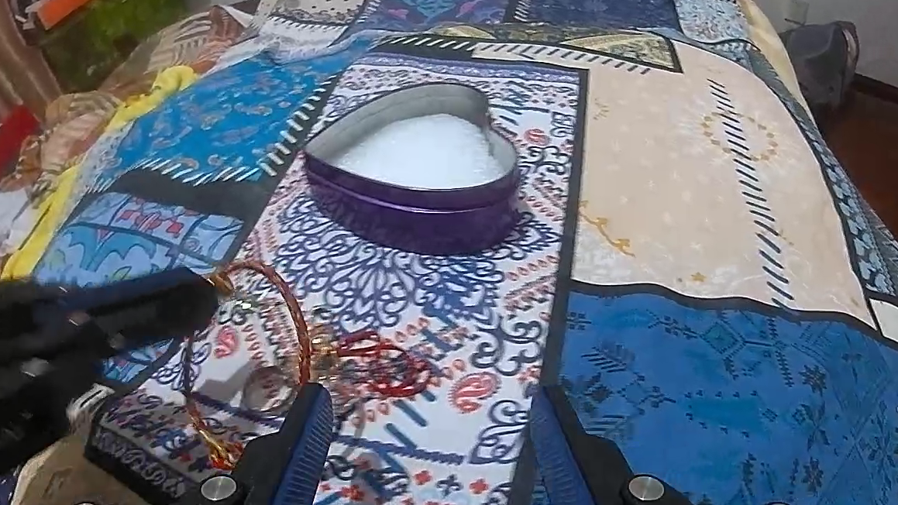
What's the grasp width for the purple heart-shaped box at pixel (434,222) in inches? Round it.
=> 4 in
Checking: how far is the purple heart-shaped box at pixel (434,222) from my camera right now in inches? Round it.
=> 8 in
What's the camera's distance to the patchwork bedspread at pixel (727,316) in inches? Round it.
=> 7 in
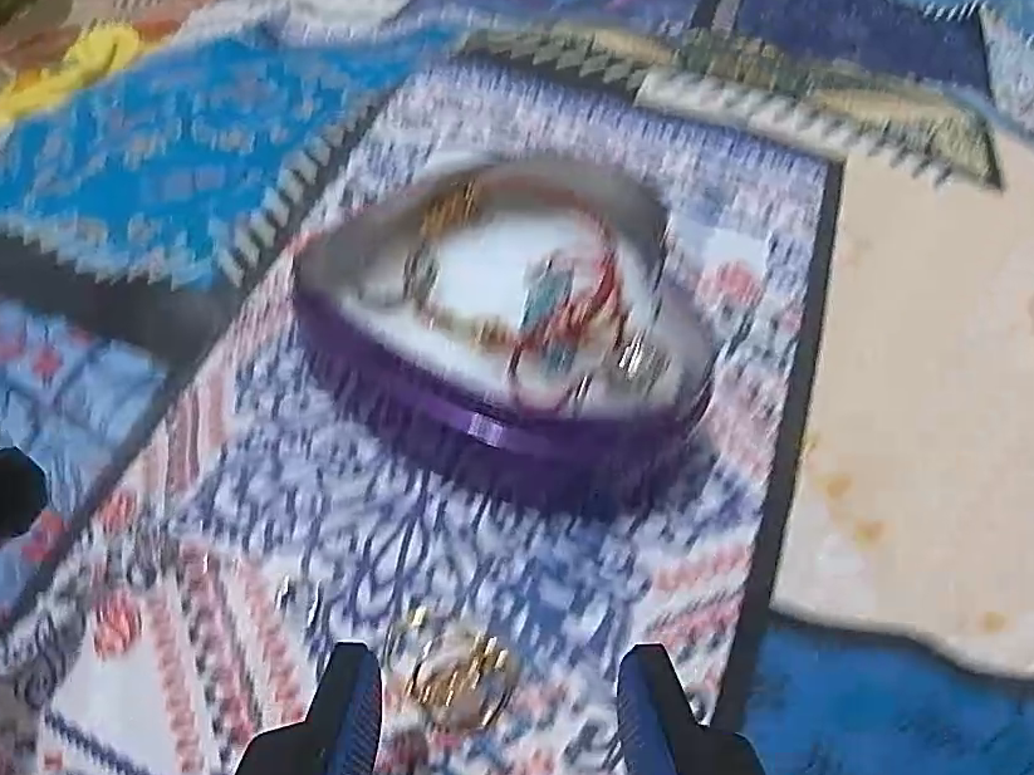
Checking: how far is the purple heart-shaped box at pixel (552,460) from my camera right now in inches? Round it.
=> 6 in
